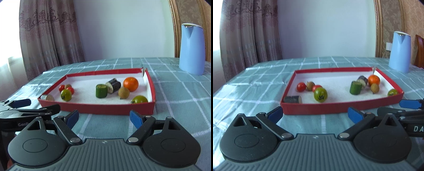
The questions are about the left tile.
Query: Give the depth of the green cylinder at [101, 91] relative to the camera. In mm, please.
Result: Around 261 mm.
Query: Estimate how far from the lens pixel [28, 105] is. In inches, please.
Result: Around 7.8 in.
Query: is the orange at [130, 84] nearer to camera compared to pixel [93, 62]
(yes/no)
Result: Yes.
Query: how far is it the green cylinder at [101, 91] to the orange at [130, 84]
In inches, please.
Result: Around 3.2 in.
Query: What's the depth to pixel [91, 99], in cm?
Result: Around 27.3 cm.
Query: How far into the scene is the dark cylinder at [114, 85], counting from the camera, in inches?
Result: Around 10.5 in.
